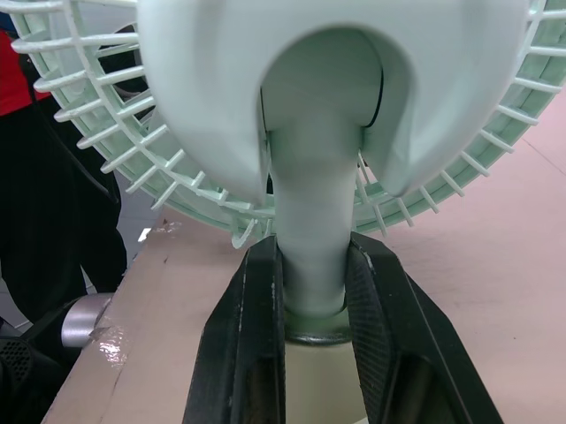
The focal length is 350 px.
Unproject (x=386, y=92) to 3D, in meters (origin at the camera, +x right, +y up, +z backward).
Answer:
(0.018, 0.020, -0.059)

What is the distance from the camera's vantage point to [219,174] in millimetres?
60

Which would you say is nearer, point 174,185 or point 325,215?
point 325,215

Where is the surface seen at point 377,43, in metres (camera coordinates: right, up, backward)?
(0.015, 0.026, -0.054)

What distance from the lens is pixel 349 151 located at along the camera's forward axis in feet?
0.22

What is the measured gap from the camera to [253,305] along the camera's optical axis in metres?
0.07

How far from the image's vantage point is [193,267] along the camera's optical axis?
0.806ft

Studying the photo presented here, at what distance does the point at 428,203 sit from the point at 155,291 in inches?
7.25

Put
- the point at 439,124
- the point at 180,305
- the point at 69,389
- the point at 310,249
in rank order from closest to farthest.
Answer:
the point at 439,124
the point at 310,249
the point at 69,389
the point at 180,305

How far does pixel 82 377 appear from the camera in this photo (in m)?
0.18

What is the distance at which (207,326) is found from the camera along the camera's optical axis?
0.06m

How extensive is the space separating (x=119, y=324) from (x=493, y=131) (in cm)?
21.3

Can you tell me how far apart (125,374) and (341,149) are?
180 millimetres

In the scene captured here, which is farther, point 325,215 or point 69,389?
point 69,389

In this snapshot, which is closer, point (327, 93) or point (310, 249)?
point (327, 93)

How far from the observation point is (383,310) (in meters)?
0.06

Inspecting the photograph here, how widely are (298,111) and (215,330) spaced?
0.138 feet

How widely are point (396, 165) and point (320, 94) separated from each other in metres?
0.02

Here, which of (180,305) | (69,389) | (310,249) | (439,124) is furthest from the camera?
(180,305)

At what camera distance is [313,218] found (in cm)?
7.6

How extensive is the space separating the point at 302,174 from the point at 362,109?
17mm

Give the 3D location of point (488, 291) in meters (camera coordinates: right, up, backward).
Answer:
(0.134, -0.051, -0.223)

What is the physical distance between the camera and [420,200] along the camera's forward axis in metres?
0.11
